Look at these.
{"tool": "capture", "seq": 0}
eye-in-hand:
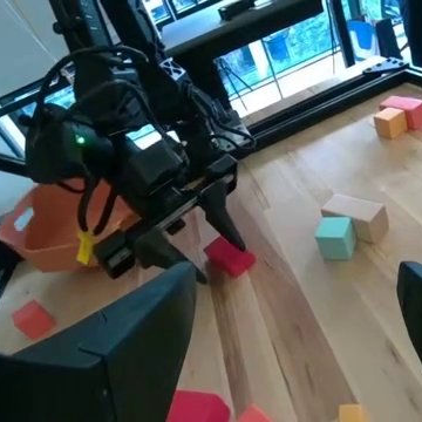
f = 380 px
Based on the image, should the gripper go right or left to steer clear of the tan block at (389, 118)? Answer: Left.
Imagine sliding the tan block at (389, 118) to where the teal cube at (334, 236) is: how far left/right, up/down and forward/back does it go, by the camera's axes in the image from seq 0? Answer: Left: 9.9 centimetres; down: 14.6 centimetres; back: 14.3 centimetres.
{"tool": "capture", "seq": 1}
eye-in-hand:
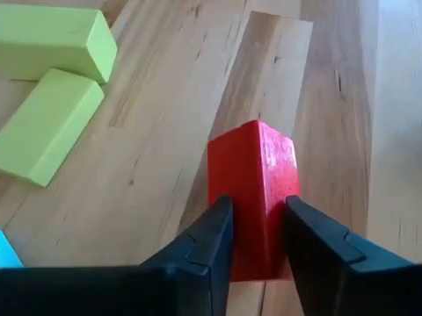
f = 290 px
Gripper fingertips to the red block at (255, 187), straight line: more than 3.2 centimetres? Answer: No.
